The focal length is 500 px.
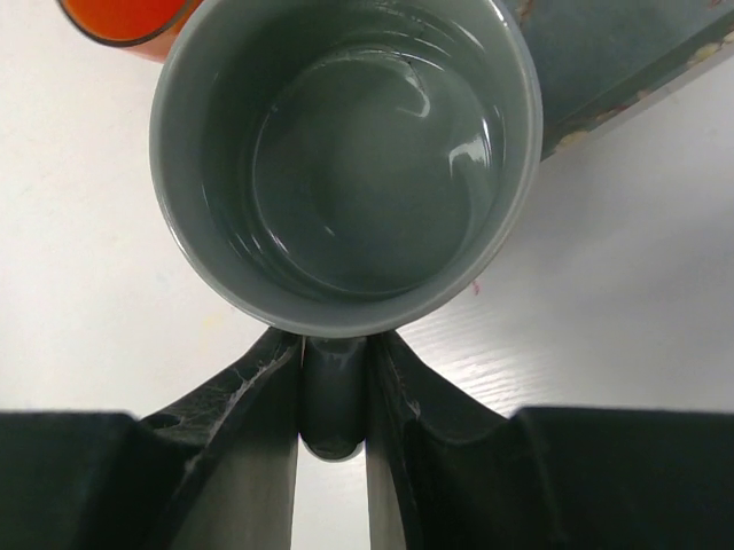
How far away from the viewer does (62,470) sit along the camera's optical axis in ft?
0.10

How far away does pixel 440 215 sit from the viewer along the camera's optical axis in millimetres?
134

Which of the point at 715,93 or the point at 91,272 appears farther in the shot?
the point at 91,272

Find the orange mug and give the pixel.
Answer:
[124, 17]

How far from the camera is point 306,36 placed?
0.13m

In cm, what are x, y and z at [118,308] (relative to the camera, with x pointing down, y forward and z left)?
(2.2, 31.8, 16.4)

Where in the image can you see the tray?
(640, 57)

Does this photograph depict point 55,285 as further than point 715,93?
Yes

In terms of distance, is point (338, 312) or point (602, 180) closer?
point (338, 312)

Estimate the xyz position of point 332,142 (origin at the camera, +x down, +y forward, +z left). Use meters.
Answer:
(-0.037, 0.139, 0.010)

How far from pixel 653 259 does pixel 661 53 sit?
8.3cm

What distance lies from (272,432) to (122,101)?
0.931 ft

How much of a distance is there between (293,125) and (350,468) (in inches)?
7.90

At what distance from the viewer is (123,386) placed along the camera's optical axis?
1.065 feet

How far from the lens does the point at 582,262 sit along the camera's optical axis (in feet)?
0.73

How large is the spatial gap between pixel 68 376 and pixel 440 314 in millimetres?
273

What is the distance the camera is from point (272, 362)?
10.5 centimetres

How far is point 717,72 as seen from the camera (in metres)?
0.20

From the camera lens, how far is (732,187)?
201 mm

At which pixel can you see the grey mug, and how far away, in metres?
(348, 159), 0.139 metres
